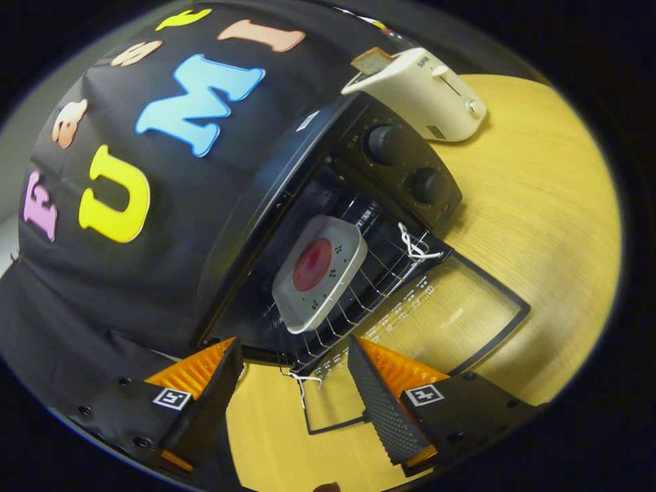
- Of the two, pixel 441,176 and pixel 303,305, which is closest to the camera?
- Pixel 441,176.
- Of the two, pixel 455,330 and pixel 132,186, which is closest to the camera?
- Pixel 455,330.
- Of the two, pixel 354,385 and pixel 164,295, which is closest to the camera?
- Pixel 354,385.
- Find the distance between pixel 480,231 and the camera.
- The camera is 20.1 centimetres from pixel 480,231.
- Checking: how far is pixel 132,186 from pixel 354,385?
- That's roughly 75.9 centimetres.
